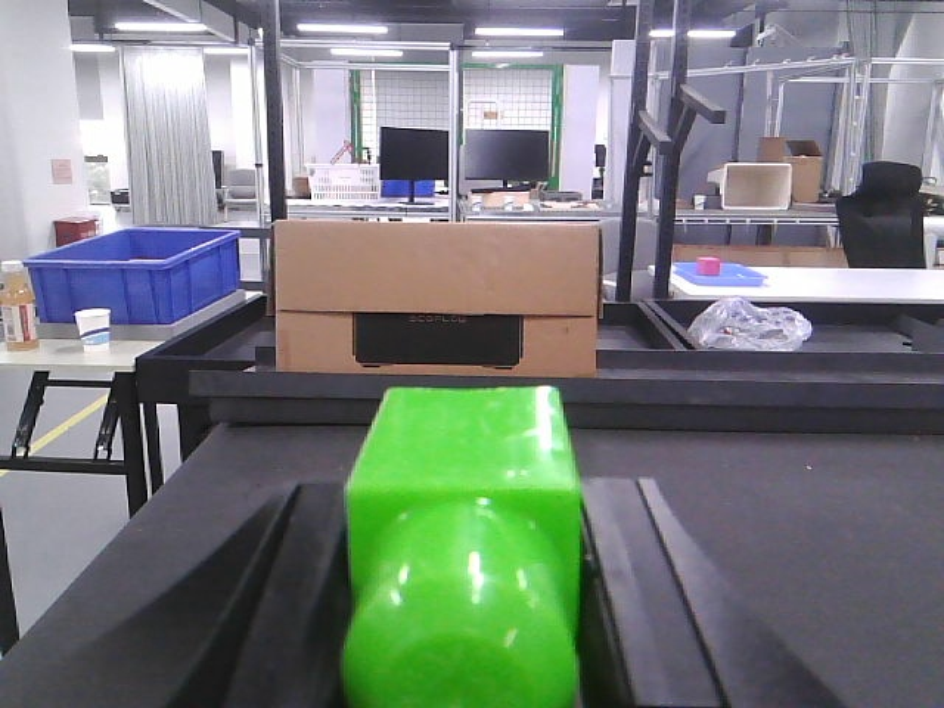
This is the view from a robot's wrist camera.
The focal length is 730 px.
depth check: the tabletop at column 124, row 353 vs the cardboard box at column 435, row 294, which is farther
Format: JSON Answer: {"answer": "tabletop"}
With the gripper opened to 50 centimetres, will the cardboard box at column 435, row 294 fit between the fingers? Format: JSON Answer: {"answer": true}
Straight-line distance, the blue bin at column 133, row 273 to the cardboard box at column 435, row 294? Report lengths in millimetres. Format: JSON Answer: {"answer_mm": 816}
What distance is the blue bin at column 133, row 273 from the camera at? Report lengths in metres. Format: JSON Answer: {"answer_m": 1.515}
